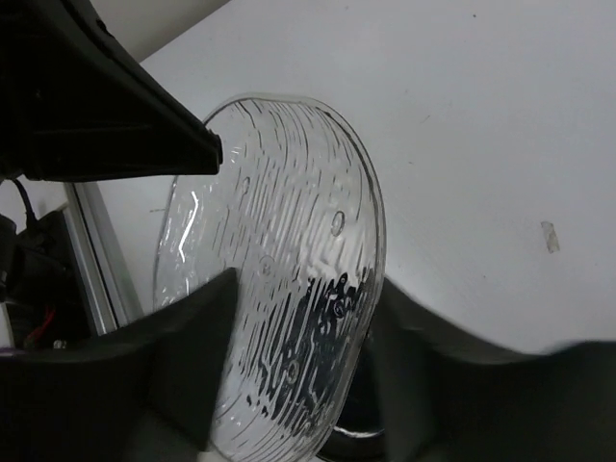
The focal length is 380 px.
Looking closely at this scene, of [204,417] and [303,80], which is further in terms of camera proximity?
[303,80]

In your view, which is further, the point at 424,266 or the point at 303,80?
the point at 303,80

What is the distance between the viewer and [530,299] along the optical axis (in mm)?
324

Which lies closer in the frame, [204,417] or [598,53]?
[204,417]

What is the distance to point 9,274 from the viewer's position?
367 mm

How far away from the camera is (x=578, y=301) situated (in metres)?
0.315

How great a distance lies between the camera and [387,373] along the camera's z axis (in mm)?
104

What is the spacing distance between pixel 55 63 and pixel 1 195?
0.518 metres

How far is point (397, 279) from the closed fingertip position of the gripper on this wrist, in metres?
0.229

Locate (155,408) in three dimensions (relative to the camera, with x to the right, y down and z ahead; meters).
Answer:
(-0.032, 0.035, 0.073)

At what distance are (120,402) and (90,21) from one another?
181 millimetres

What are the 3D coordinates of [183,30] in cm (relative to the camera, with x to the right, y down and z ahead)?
(-20.8, -31.0, 58.6)

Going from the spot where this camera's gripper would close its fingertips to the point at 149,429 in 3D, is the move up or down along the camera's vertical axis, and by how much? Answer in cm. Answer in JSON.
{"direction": "down", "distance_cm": 2.0}

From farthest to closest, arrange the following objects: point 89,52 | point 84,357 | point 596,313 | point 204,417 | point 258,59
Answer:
point 258,59, point 596,313, point 89,52, point 204,417, point 84,357

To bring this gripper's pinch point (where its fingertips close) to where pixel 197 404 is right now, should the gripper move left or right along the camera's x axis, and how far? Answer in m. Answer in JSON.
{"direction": "left", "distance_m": 0.025}

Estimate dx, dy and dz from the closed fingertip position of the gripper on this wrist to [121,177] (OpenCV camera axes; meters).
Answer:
(-0.092, -0.045, 0.040)

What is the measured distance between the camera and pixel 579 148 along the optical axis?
1.185 ft

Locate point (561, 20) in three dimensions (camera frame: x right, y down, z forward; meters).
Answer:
(0.274, -0.232, 0.417)

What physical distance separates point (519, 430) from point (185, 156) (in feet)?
0.593

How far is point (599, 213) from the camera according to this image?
33.6 centimetres

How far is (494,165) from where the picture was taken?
0.377 meters

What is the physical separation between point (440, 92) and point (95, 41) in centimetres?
35.6

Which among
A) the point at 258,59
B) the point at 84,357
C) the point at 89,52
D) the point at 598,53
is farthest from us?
the point at 258,59

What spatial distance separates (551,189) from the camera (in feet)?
1.161

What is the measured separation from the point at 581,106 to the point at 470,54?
13.2 cm

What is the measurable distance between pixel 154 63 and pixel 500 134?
0.496 metres

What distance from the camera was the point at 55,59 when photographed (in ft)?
0.507
